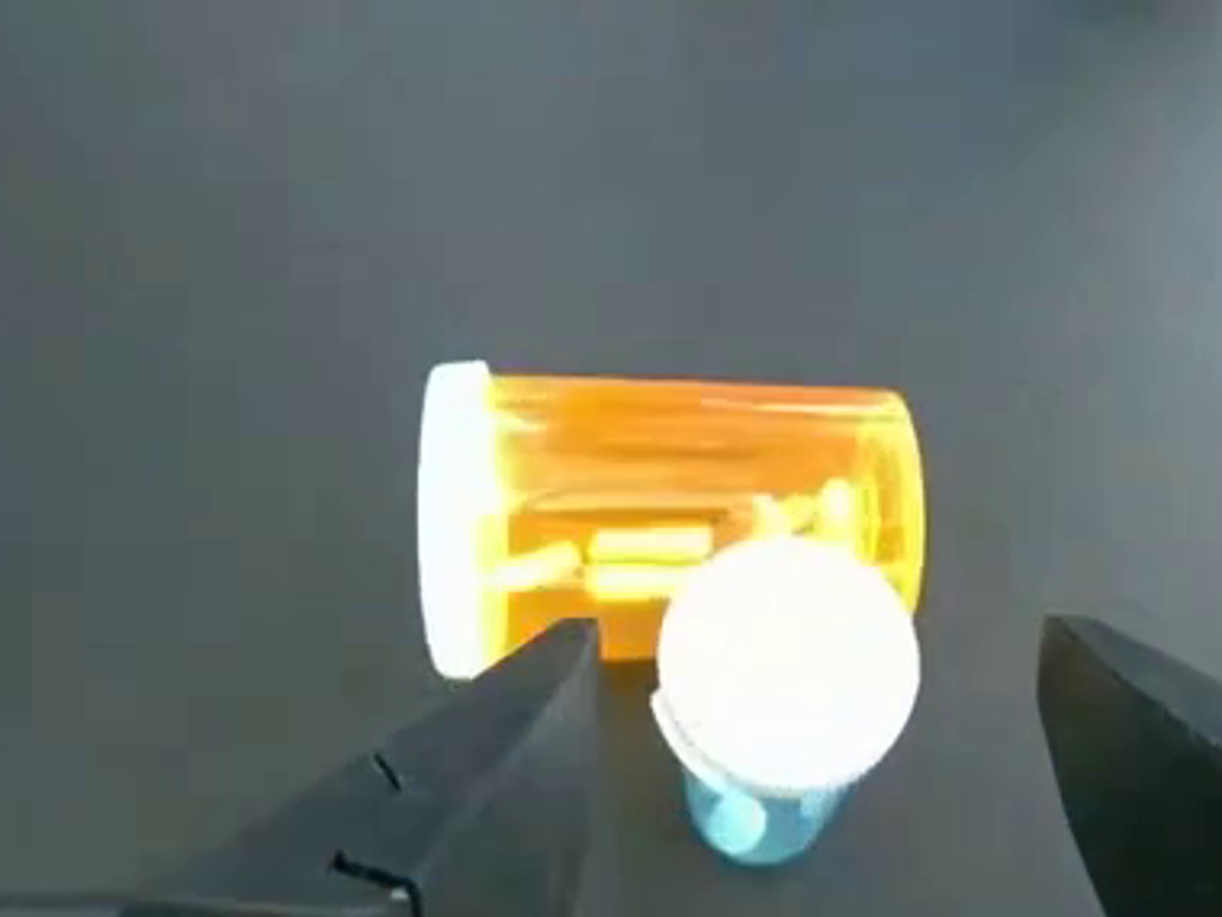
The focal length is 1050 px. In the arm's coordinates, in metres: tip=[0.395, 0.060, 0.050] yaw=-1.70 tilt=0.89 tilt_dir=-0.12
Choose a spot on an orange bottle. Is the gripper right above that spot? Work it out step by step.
Orange bottle: pixel (673, 529)
Going straight down, the gripper lands at: (849, 673)
Error right in the picture ≈ -0.022 m
Error up in the picture ≈ 0.032 m
Picture right, in the arm's axes = (cos(yaw), sin(yaw)) = (cos(-1.70), sin(-1.70)) = (-0.129, -0.992)
Picture up, in the arm's axes = (-sin(yaw), cos(yaw)) = (0.992, -0.129)
Move = error right × picture right + error up × picture up = -0.022 × (-0.129, -0.992) + 0.032 × (0.992, -0.129) = (0.035, 0.018) m
Goal = tip + move = (0.395, 0.060) + (0.035, 0.018) = (0.430, 0.078) m
Distance to move = √(0.035² + 0.018²) = 0.039 m
Lined up (within 0.02 m)? 0.039 ≥ 0.02, so no
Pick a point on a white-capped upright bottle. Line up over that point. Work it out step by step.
White-capped upright bottle: pixel (783, 696)
Going straight down, the gripper lands at: (849, 673)
Error right in the picture ≈ -0.007 m
Error up in the picture ≈ -0.005 m
Picture right, in the arm's axes = (cos(yaw), sin(yaw)) = (cos(-1.70), sin(-1.70)) = (-0.129, -0.992)
Picture up, in the arm's axes = (-sin(yaw), cos(yaw)) = (0.992, -0.129)
Move = error right × picture right + error up × picture up = -0.007 × (-0.129, -0.992) + (-0.005) × (0.992, -0.129) = (-0.004, 0.008) m
Goal = tip + move = (0.395, 0.060) + (-0.004, 0.008) = (0.391, 0.068) m
Distance to move = √((-0.004)² + 0.008²) = 0.009 m
Already lined up (within 0.02 m)? 0.009 < 0.02, so yes
